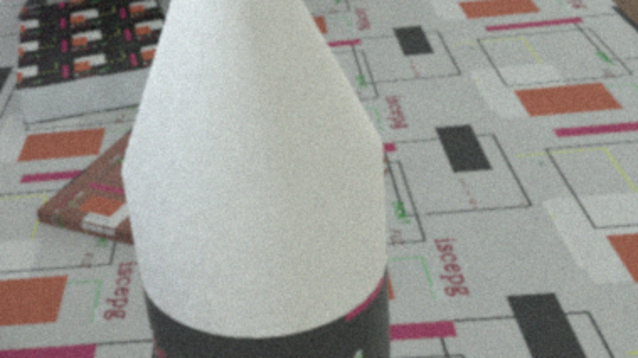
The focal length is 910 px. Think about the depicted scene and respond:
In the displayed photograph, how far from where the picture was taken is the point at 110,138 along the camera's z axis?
0.67m

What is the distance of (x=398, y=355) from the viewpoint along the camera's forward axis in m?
0.47

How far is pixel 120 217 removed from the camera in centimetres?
56.1

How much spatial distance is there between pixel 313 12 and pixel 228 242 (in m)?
0.64

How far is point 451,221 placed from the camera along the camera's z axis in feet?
1.84

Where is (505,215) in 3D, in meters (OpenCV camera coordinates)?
(0.107, 0.021, 0.562)

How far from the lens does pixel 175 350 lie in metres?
0.27

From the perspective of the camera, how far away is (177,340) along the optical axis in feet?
0.87

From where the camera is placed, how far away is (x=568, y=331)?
1.563ft

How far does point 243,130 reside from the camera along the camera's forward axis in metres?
0.23

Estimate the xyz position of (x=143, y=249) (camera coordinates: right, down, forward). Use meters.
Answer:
(-0.050, 0.020, 0.259)

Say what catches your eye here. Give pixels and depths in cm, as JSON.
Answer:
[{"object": "book", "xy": [88, 54], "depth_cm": 72.7}, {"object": "bottle", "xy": [255, 179], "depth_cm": 23.4}]
